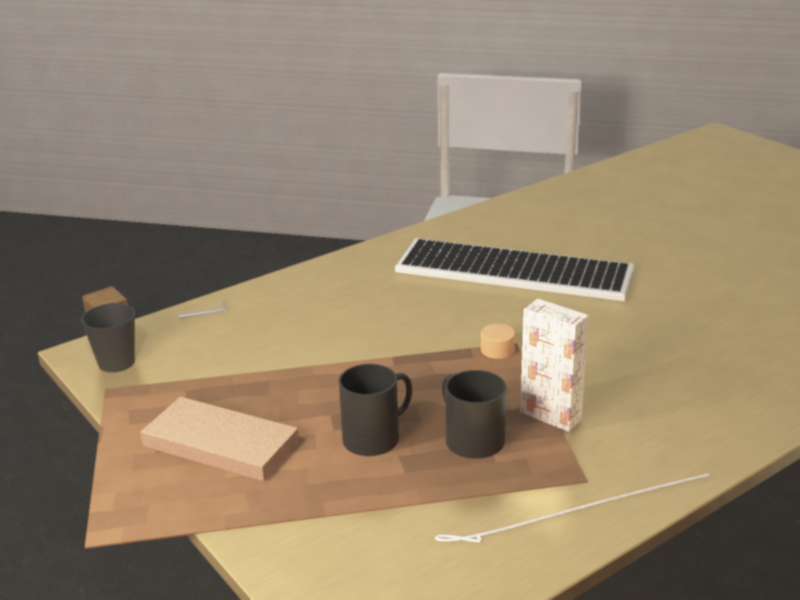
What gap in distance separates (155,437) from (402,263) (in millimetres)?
665

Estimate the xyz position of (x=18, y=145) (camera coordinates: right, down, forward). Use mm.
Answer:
(-1529, -619, 4319)

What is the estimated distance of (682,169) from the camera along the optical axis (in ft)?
8.116

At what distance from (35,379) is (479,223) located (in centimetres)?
175.2

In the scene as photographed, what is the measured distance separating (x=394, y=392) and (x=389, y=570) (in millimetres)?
274

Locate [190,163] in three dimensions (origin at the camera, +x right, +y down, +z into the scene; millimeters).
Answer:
(-812, -529, 4175)

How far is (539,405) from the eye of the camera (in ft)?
5.288

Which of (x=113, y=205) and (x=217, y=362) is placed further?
(x=113, y=205)

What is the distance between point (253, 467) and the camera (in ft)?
4.946

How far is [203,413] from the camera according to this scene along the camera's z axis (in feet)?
5.300

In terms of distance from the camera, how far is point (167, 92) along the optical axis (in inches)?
159.46

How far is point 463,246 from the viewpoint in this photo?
2.115 metres

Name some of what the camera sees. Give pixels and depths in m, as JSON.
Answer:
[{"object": "mug", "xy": [371, 412], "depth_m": 1.520}, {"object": "box", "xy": [221, 438], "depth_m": 1.559}]

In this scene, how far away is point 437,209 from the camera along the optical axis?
10.751ft

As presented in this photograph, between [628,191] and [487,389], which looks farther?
[628,191]

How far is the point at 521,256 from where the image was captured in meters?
2.071

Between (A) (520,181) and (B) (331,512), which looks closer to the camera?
(B) (331,512)

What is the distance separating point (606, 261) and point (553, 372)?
1.755ft
